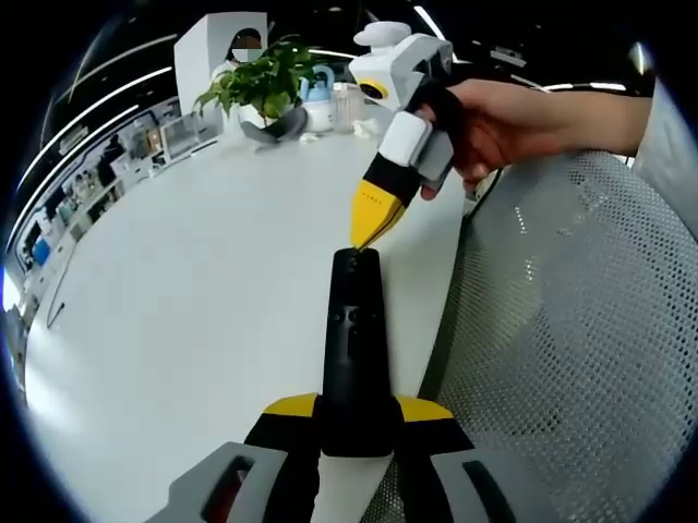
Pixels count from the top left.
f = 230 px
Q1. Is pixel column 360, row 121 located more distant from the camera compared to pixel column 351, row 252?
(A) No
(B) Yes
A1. (B)

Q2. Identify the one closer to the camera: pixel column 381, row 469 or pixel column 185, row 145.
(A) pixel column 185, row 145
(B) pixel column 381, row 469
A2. (B)

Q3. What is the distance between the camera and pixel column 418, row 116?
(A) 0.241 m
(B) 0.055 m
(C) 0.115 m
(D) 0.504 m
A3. (C)

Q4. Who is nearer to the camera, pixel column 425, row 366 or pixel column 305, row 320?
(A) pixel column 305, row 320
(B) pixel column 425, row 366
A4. (B)

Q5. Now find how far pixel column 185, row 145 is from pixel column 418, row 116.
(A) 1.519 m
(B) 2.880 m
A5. (B)

